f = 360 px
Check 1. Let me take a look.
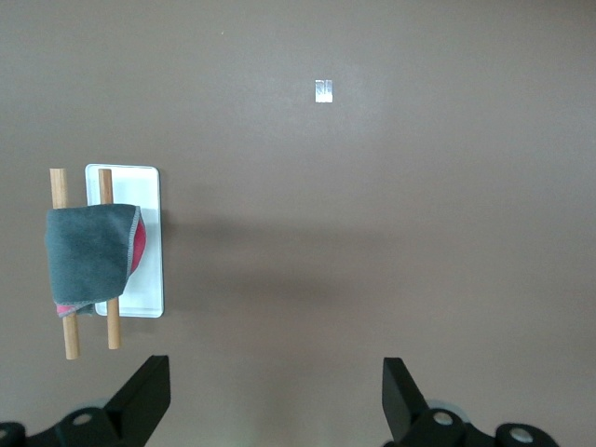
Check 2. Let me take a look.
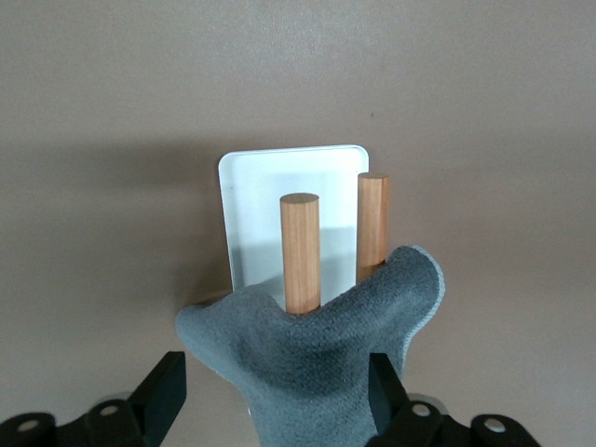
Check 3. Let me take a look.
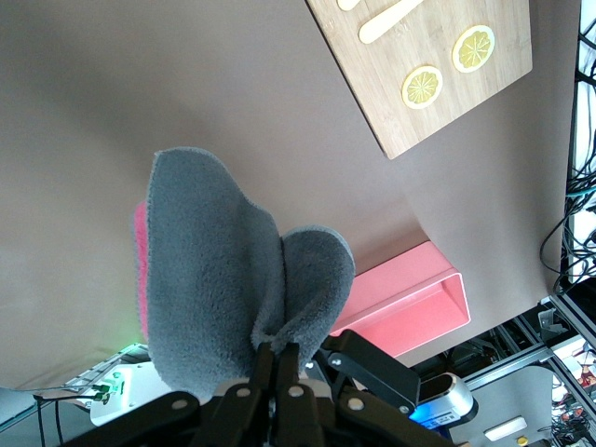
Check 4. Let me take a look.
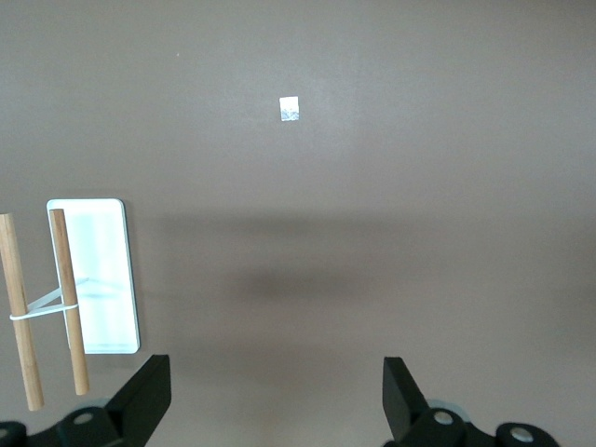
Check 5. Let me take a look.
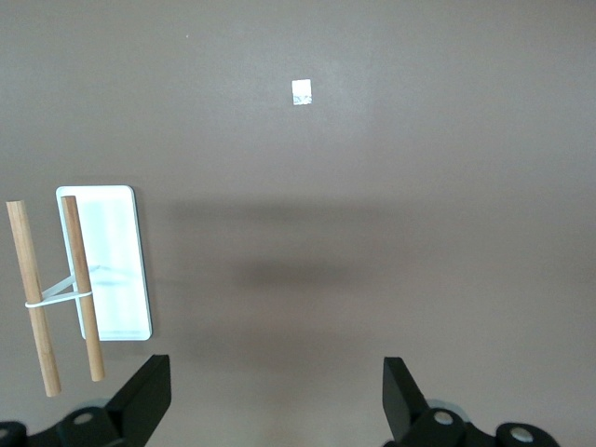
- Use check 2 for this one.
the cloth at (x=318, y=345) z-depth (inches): 5.8
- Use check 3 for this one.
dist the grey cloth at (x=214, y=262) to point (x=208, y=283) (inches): 0.4
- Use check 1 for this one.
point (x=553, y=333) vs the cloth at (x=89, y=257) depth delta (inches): 6.6
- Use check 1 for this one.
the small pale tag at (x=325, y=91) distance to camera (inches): 20.3
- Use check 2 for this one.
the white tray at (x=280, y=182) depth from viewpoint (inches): 10.1
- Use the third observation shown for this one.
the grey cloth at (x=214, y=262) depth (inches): 6.9
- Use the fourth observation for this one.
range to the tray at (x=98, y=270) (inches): 20.8
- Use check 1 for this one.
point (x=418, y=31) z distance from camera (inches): 19.7
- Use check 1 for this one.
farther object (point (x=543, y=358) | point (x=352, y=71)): point (x=543, y=358)
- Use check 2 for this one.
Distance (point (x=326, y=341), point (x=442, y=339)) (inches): 9.3
